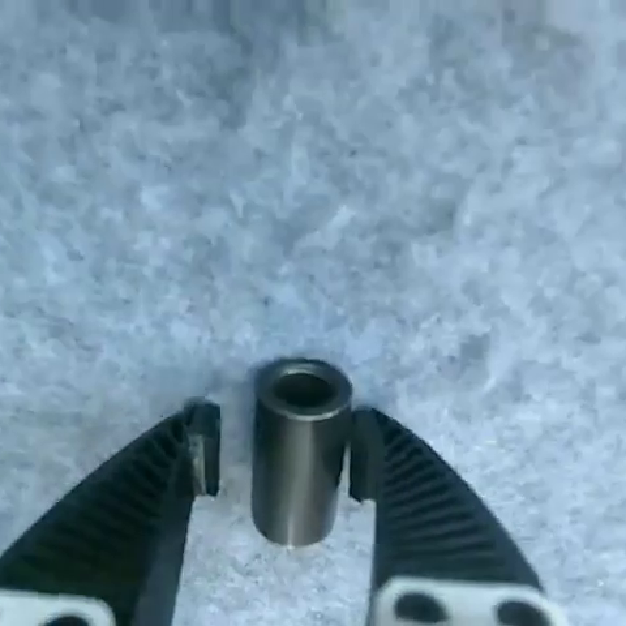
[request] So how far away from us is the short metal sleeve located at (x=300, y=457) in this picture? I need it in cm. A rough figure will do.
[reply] 11 centimeters.
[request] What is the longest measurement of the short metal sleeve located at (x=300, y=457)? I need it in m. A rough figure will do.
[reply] 0.04 meters.
